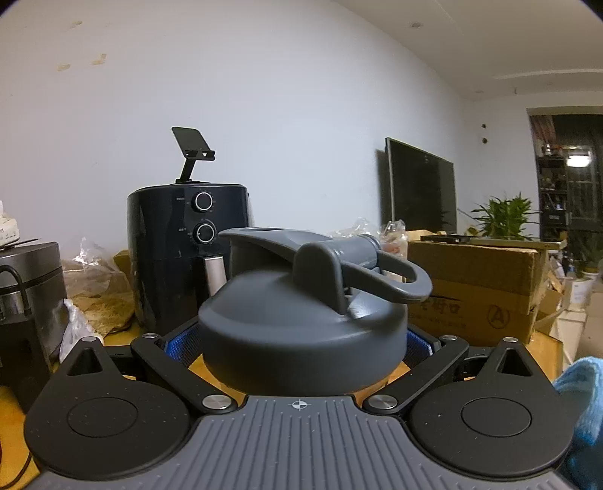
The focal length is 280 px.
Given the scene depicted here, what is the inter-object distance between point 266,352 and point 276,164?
1110mm

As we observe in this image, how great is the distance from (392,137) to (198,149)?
140.0 centimetres

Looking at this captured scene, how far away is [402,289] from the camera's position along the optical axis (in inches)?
3.44

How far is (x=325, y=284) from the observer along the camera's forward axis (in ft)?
0.309

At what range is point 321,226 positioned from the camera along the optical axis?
50.40 inches

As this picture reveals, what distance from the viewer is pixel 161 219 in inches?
18.04

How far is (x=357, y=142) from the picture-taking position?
138.0cm

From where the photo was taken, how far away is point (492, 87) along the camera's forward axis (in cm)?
203.4

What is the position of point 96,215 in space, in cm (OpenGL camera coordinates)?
(-64.8, 12.3, -71.8)

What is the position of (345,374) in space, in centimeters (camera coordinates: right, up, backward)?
(1.5, -3.9, -8.4)

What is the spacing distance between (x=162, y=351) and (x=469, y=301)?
434 mm

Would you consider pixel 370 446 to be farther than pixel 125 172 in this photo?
No

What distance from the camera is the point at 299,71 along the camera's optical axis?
1.130 meters

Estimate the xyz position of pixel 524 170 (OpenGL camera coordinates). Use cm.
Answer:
(243.3, 90.2, -220.3)

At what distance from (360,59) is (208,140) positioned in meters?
1.126

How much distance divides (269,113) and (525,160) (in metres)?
2.833

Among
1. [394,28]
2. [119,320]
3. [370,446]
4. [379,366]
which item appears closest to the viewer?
[370,446]

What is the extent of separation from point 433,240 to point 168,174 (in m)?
0.833

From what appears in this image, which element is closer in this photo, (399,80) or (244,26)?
(244,26)

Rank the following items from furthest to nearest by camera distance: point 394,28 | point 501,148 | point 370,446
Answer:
point 501,148
point 394,28
point 370,446

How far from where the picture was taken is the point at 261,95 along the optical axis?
1.038 m

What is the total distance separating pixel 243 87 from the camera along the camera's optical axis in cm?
98.4
